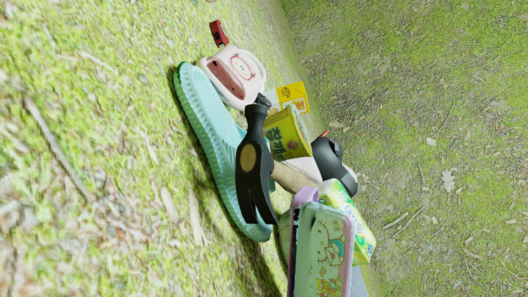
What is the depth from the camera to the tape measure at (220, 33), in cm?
75.8
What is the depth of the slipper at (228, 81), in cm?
63.8
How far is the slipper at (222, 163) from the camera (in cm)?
51.5
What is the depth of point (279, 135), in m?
0.613
